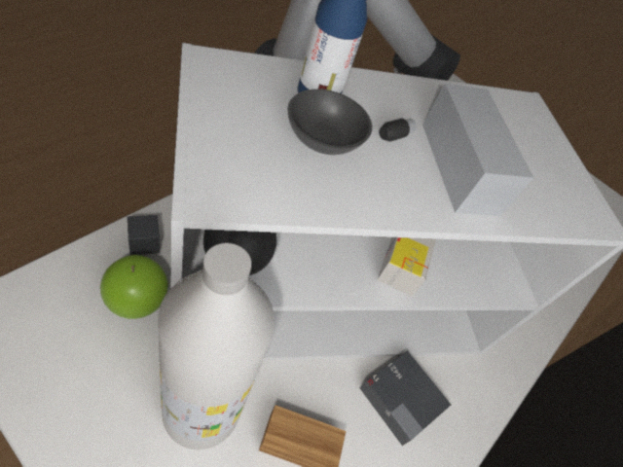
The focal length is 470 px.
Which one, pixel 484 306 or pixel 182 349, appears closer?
pixel 182 349

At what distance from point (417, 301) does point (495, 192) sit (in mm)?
168

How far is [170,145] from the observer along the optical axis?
1.633m

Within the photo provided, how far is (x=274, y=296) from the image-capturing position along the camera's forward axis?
0.486 m

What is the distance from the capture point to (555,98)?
8.093 feet

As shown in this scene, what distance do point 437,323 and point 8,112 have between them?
1.556 meters

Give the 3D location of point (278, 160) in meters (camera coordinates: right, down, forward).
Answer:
(-0.028, -0.064, 0.411)

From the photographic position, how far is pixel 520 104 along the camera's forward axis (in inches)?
22.17

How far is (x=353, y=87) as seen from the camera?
0.503 meters

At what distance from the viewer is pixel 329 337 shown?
24.60 inches

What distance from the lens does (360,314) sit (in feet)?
2.155

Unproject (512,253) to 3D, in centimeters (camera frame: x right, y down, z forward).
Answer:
(25.7, 2.6, 60.5)

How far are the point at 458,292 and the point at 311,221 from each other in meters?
0.251

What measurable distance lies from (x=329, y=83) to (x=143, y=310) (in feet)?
1.089

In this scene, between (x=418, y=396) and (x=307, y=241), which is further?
(x=418, y=396)

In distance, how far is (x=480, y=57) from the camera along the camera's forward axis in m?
2.539

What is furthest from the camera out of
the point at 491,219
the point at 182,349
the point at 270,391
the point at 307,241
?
the point at 270,391

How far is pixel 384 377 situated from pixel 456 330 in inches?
6.08

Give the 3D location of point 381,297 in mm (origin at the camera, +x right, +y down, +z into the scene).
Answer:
(76, 70, 517)

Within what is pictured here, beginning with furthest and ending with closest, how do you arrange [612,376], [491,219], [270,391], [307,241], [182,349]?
[612,376] → [270,391] → [307,241] → [491,219] → [182,349]

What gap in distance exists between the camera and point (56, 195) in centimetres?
140.7

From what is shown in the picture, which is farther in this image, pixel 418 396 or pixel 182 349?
pixel 418 396

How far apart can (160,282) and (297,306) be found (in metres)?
0.181
